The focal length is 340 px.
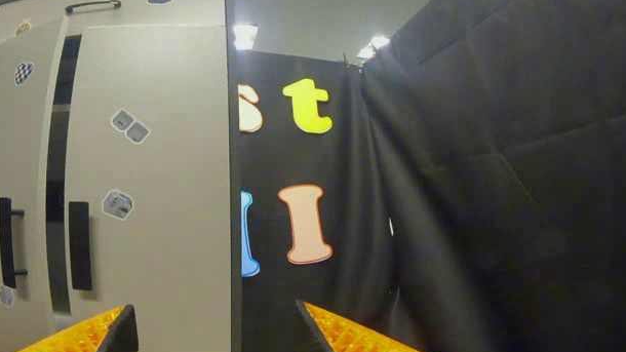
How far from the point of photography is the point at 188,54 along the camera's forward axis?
16.94 inches

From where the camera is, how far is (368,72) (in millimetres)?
1270

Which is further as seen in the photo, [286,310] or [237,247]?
[286,310]

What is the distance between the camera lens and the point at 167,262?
15.25 inches

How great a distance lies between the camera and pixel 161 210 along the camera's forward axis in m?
0.39

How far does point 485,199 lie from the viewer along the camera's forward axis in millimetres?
789

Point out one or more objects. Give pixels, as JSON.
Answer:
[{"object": "cabinet", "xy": [109, 203]}]

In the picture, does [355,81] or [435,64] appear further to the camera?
[355,81]

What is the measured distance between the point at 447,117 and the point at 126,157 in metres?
0.84

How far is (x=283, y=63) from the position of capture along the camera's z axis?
1.23m

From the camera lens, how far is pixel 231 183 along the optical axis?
0.44 metres

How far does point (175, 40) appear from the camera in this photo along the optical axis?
425 millimetres

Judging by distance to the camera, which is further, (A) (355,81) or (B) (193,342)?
(A) (355,81)

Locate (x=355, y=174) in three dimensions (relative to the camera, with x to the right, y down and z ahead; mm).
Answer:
(159, -4, 1209)

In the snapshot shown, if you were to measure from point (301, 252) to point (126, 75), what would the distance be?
85.8cm

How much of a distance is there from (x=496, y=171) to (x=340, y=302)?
71.3 centimetres

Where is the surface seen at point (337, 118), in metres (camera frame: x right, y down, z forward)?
(0.100, -0.248, 1.260)

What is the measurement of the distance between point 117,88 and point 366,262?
1.01 meters
